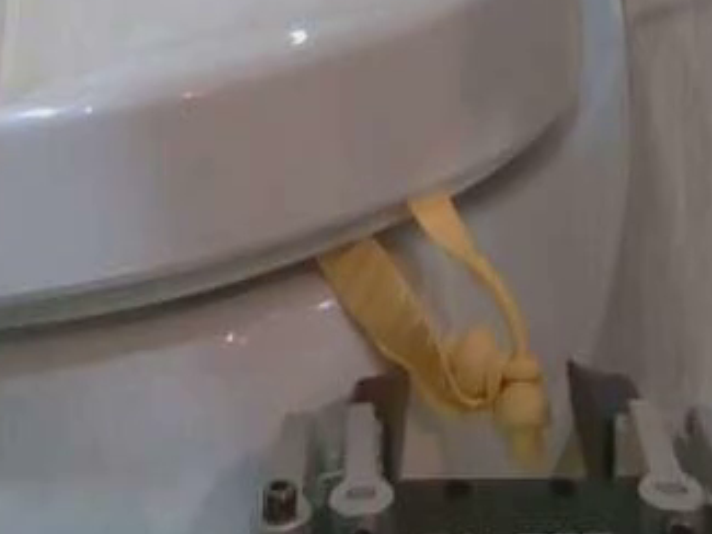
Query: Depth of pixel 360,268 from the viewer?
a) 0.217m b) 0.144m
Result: a) 0.217m
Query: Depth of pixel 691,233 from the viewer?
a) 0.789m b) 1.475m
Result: a) 0.789m
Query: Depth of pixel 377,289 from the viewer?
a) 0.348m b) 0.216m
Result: b) 0.216m
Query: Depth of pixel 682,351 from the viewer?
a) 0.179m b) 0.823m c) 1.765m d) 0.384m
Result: b) 0.823m
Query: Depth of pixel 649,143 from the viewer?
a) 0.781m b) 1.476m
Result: a) 0.781m
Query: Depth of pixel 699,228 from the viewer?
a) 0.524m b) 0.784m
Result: b) 0.784m
